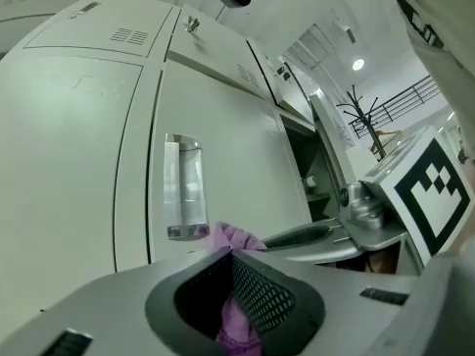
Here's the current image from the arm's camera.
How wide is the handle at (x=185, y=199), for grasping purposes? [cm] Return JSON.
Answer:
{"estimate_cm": 4.0}
